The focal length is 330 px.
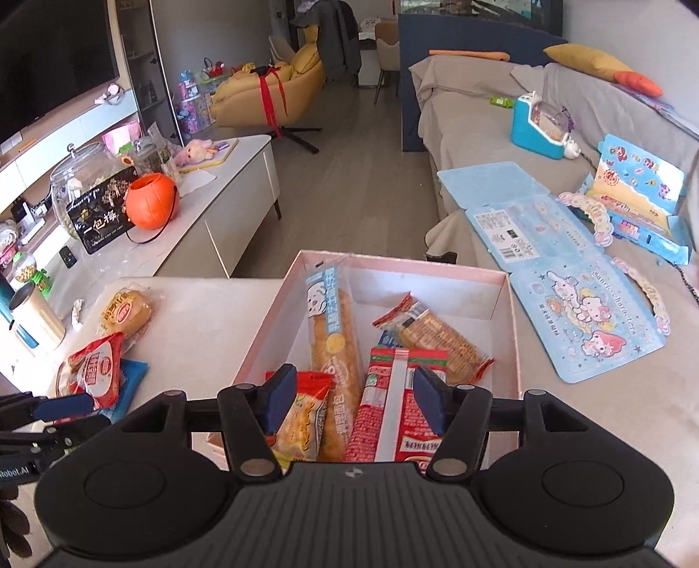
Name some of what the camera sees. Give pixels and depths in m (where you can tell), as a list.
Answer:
- long blue-topped pastry bag (330,332): 0.247 m
- red striped packet (396,406)
- wrapped cracker pack (433,337): 0.270 m
- small yellow snack bag (302,424): 0.202 m

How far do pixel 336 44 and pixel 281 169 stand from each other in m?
0.828

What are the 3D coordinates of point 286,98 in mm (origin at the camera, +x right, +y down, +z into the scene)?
(-395, -1134, 1611)

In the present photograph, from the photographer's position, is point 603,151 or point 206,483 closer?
point 206,483

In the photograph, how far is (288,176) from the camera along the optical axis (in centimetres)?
174.1

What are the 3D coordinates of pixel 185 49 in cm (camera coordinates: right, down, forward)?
(-177.3, -257.7, 233.6)

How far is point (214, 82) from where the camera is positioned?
2.840 metres

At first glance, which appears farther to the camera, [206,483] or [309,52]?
[309,52]

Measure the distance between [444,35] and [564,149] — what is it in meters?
1.124

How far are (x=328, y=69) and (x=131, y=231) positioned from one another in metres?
1.465

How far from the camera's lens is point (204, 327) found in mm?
333

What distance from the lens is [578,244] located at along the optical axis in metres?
0.485

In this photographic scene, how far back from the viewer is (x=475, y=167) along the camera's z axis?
754 millimetres

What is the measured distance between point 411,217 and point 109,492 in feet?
4.615

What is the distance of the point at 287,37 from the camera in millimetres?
4419

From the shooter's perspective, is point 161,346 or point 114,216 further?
point 114,216

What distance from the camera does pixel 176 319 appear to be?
344 millimetres

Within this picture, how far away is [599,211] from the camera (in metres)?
0.505
